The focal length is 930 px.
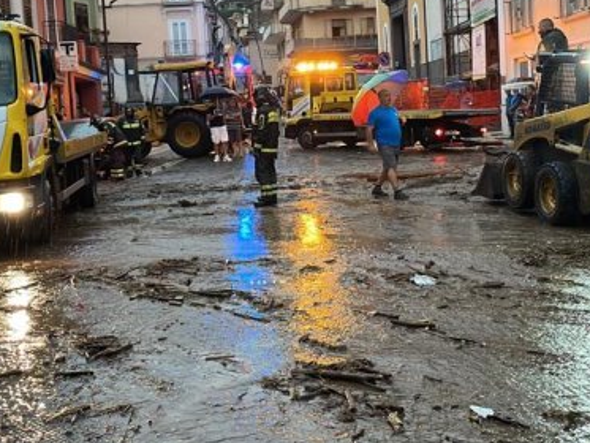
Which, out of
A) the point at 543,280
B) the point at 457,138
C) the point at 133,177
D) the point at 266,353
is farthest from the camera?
the point at 457,138

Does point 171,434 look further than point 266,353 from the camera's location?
No

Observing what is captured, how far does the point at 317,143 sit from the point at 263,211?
45.3ft

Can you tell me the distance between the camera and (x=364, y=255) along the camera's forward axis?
876 centimetres

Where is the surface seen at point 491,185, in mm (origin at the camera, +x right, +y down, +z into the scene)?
(2644, -482, 12533)

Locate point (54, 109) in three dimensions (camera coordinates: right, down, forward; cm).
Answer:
(-316, -147, 1209)

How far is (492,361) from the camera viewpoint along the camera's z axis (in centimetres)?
527

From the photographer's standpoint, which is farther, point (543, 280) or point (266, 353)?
point (543, 280)

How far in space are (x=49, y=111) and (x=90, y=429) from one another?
24.6 ft

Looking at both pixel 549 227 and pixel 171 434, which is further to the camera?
pixel 549 227

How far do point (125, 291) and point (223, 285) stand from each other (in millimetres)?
786

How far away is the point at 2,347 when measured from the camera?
5857 mm

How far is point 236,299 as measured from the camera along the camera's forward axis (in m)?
6.98

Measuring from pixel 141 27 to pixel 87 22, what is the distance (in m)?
15.0

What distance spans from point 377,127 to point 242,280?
619 centimetres

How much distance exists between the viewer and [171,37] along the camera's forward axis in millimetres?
62740

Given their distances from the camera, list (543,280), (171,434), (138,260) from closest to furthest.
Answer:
(171,434), (543,280), (138,260)

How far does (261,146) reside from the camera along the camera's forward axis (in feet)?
42.6

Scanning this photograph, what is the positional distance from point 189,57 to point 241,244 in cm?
5366

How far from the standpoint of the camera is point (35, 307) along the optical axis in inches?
275

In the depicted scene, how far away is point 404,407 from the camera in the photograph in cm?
451

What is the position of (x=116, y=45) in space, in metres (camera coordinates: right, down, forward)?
(-9.87, -9.74, 50.66)

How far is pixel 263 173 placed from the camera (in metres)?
13.1
